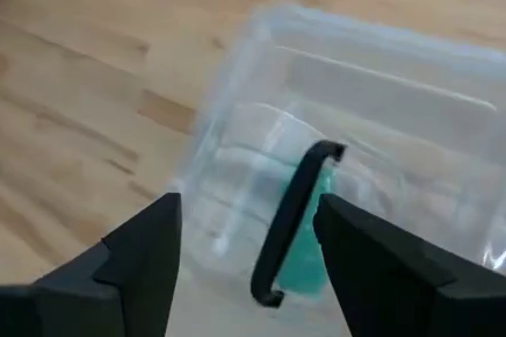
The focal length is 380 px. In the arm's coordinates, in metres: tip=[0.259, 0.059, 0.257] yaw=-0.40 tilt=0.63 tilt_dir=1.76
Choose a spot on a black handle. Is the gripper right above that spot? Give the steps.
Black handle: pixel (290, 223)
Spot straight below the gripper: (304, 204)
Offset right in the picture ≈ -0.007 m
Offset up in the picture ≈ -0.009 m
Picture right, in the arm's axes = (cos(yaw), sin(yaw)) = (cos(-0.40), sin(-0.40)) = (0.921, -0.389)
Picture up, in the arm's axes = (-sin(yaw), cos(yaw)) = (0.389, 0.921)
Move = offset right × picture right + offset up × picture up = -0.007 × (0.921, -0.389) + (-0.009) × (0.389, 0.921) = (-0.010, -0.006) m
Target = tip + move = (0.259, 0.059) + (-0.010, -0.006) = (0.249, 0.053) m
Distance to move = √((-0.010)² + (-0.006)²) = 0.012 m
Lined up (within 0.02 m)? 0.012 < 0.02, so yes
